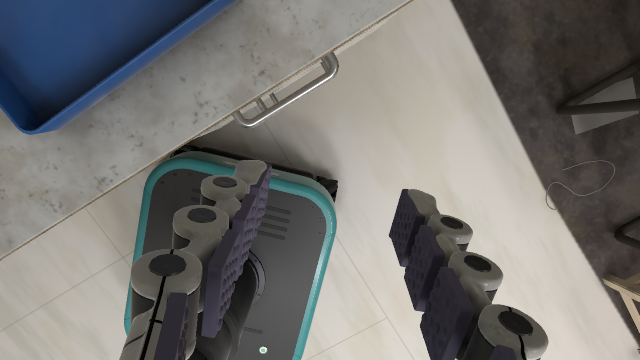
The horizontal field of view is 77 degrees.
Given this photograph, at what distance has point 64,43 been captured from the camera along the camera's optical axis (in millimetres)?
323

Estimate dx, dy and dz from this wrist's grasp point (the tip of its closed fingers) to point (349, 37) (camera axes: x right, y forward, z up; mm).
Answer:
(19, 175, 129)

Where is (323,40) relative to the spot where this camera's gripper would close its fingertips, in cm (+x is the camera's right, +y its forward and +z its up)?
(-0.2, 17.6, 12.7)

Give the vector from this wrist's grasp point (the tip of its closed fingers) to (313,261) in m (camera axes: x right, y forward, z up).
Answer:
(-0.021, 0.845, -0.184)

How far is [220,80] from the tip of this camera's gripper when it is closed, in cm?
22.4

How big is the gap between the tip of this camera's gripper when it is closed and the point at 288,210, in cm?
82.2

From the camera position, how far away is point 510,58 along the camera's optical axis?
1111 mm

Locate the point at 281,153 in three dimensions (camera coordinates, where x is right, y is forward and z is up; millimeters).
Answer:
(-112, 1175, 77)

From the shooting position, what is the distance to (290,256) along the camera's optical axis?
0.991 meters

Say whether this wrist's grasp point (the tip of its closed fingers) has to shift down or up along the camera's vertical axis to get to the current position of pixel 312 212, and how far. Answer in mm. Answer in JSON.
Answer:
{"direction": "down", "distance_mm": 62}

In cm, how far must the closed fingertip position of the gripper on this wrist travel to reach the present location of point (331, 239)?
84.6

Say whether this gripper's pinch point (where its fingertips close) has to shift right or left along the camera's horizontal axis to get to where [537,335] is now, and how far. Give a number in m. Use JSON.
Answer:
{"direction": "right", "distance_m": 0.044}

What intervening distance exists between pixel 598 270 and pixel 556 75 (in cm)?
61.8

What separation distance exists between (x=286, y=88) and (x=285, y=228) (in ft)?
1.330

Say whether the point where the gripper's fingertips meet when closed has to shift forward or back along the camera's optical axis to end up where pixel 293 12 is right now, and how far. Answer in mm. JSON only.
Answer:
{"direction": "forward", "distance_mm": 171}

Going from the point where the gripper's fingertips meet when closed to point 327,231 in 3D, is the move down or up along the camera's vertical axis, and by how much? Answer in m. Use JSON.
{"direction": "down", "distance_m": 0.109}

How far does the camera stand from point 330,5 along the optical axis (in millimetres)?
318

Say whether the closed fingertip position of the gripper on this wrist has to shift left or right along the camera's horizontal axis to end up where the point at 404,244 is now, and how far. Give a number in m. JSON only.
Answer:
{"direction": "right", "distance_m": 0.026}

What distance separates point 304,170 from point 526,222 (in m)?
0.686

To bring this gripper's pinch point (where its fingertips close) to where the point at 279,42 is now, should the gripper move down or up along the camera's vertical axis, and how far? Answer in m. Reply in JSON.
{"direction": "up", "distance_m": 0.126}
